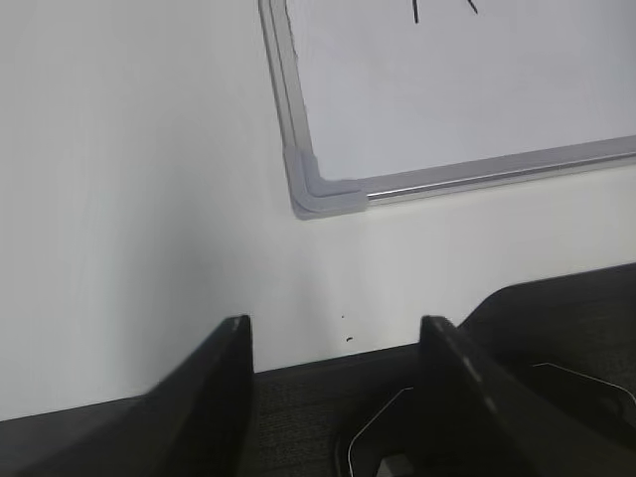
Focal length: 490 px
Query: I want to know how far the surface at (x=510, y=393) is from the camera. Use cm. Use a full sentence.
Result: The surface at (x=510, y=393) sits 8.3 cm from the camera.
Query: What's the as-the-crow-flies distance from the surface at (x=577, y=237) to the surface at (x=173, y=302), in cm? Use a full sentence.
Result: The actual distance between the surface at (x=577, y=237) and the surface at (x=173, y=302) is close to 26.7 cm.
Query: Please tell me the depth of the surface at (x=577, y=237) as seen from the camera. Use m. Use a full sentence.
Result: From where the picture was taken, the surface at (x=577, y=237) is about 0.326 m away.
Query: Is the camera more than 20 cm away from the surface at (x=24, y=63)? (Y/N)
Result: Y
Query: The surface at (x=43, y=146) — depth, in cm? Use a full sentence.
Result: Relative to the camera, the surface at (x=43, y=146) sits at a depth of 33.3 cm.
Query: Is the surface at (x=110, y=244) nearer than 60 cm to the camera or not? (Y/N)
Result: Y
